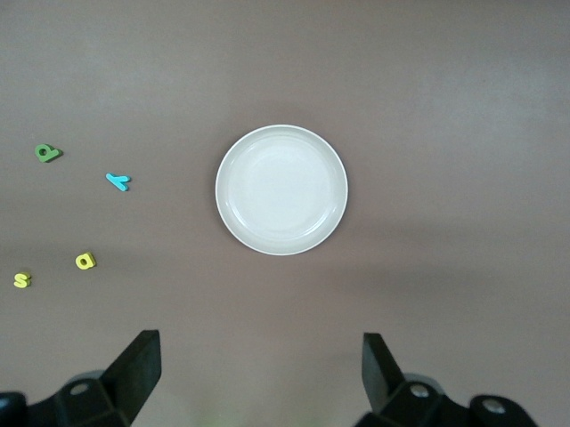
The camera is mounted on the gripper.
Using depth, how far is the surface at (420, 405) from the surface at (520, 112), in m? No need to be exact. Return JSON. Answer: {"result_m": 0.58}
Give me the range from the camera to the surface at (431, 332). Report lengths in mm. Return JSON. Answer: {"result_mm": 602}
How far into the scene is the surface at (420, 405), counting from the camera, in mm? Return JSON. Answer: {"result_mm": 98}
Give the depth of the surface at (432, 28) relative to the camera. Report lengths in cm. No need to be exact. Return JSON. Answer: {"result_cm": 50}
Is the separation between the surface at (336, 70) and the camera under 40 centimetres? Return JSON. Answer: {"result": false}
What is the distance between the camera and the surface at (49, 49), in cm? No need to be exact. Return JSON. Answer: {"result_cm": 49}
